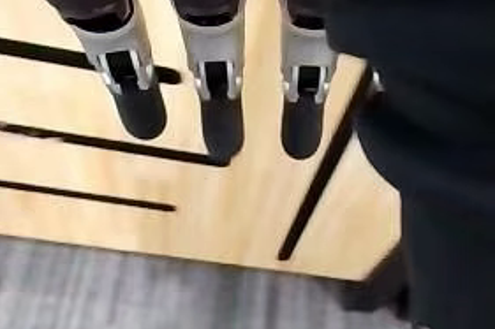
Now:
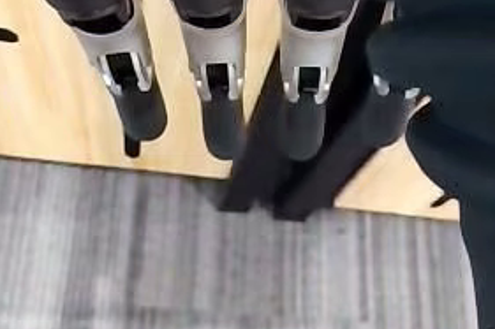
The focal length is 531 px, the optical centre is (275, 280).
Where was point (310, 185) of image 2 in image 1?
hidden
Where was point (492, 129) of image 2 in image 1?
on the gripper
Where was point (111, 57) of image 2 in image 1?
on the gripper
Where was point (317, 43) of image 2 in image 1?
on the gripper
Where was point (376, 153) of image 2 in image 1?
out of view
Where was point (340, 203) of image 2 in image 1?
hidden
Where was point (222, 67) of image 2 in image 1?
on the gripper
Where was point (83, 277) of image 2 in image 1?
out of view
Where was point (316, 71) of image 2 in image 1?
on the gripper
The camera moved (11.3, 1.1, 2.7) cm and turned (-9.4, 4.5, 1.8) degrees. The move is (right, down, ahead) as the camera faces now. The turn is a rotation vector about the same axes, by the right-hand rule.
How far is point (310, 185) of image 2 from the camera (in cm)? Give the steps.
In image 1: hidden, so can't triangulate
Estimated depth ~ 62.8 cm
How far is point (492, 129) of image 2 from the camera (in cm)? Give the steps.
In image 1: it moves with the camera, so can't triangulate
Estimated depth ~ 6.4 cm
